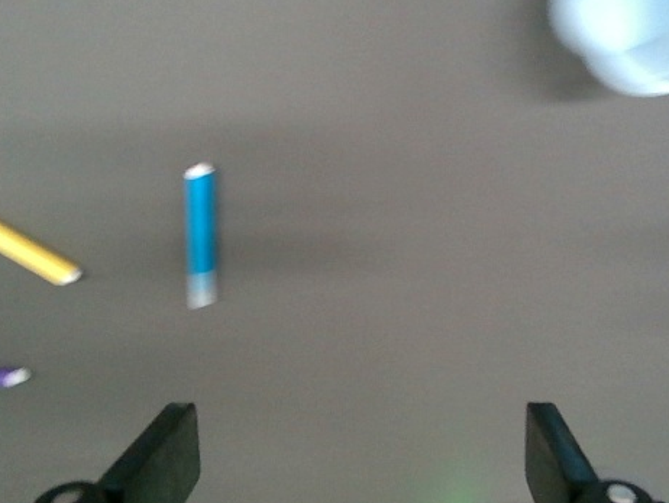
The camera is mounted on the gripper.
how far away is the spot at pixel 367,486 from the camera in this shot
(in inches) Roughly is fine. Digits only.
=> 24
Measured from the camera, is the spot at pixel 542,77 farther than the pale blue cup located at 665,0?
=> Yes.
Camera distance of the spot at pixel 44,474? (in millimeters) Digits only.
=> 674
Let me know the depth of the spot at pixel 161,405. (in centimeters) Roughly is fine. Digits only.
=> 60
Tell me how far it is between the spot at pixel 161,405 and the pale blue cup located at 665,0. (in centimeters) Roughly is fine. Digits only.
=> 57
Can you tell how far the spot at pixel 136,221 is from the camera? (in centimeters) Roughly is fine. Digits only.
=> 50
